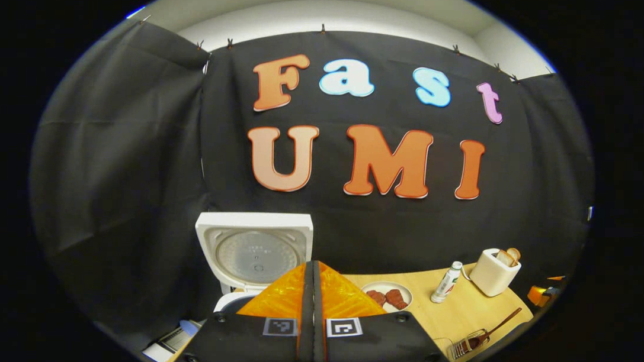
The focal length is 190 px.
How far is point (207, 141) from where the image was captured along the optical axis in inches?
33.57

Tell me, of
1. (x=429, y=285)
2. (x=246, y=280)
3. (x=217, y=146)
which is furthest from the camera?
(x=217, y=146)

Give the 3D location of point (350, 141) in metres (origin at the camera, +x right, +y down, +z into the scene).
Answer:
(0.119, -0.189, 0.766)

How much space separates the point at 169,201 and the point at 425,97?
4.164 ft

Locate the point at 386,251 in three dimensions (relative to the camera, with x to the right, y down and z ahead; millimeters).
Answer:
(305, 370, 792)

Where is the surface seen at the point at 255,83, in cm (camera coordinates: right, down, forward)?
(-32.6, -56.4, 80.0)

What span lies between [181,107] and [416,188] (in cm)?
118.1

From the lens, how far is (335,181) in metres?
0.80

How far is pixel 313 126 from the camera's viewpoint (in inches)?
30.76

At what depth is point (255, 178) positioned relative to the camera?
0.86 m

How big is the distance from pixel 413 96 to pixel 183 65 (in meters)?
1.17

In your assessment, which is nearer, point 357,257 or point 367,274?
point 367,274

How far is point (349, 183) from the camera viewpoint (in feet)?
2.58

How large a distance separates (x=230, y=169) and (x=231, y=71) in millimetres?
641

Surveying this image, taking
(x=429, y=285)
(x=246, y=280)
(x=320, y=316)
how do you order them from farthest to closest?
(x=429, y=285)
(x=246, y=280)
(x=320, y=316)

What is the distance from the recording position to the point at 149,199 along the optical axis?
514mm

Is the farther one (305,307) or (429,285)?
(429,285)

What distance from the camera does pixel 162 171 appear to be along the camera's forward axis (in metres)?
0.59

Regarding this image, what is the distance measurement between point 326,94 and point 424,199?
26.51 inches

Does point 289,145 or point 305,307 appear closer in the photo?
point 305,307

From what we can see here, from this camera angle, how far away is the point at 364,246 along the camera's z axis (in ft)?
2.64

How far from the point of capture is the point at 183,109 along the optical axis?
0.70m

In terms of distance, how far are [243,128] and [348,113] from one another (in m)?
0.51
